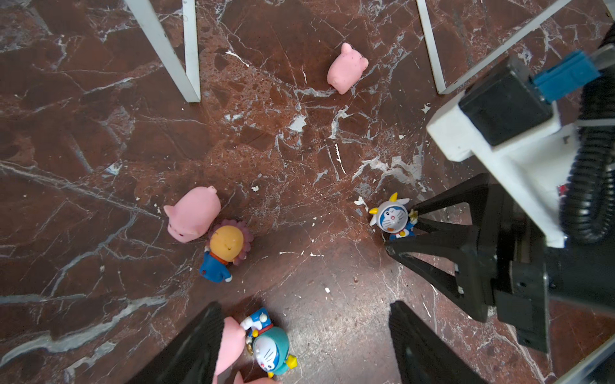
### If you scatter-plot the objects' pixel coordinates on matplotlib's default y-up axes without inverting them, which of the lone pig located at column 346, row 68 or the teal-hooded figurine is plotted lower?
The lone pig.

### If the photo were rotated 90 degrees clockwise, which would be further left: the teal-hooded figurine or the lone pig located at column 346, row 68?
The teal-hooded figurine.

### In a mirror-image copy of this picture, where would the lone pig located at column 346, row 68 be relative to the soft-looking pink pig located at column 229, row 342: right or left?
Left.

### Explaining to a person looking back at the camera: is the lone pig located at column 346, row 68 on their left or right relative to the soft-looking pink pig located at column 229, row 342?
Left.

